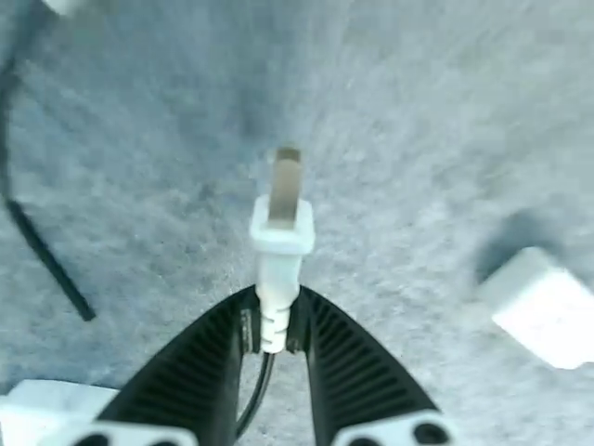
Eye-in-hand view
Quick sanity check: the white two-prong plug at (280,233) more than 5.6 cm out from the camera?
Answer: Yes
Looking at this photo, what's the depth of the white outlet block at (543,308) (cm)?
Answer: 16.6 cm
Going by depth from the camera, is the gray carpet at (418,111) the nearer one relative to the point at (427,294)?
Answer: Yes
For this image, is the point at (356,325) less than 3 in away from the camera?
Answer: No
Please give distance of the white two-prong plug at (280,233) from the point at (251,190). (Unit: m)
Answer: 0.062 m
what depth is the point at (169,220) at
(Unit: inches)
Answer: 6.4 in
